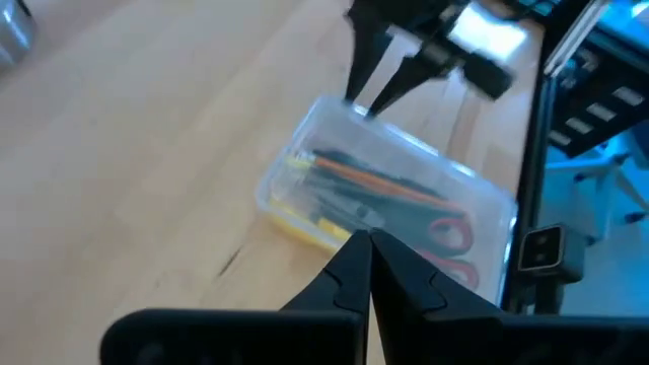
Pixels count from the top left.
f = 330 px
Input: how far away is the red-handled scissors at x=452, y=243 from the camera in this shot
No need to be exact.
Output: approximately 0.32 m
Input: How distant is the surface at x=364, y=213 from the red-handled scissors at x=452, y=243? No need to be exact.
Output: approximately 0.09 m
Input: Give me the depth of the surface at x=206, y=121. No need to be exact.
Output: approximately 0.31 m
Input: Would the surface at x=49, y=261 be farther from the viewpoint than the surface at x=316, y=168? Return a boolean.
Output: false
